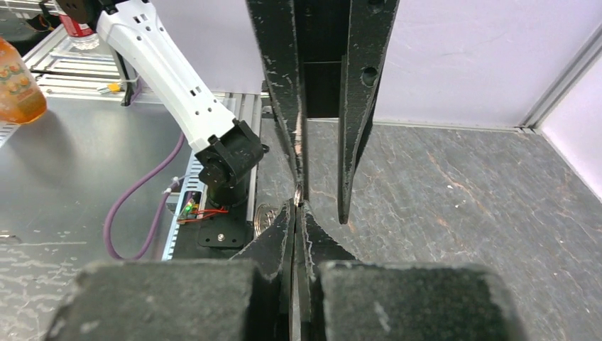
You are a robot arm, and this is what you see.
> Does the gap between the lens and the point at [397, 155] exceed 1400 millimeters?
No
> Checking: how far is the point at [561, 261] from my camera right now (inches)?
20.4 inches
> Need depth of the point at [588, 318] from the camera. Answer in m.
0.457 meters
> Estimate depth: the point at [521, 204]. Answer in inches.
23.5 inches
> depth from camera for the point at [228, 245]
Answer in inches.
18.3 inches
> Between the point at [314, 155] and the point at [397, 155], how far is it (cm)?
18.3 centimeters
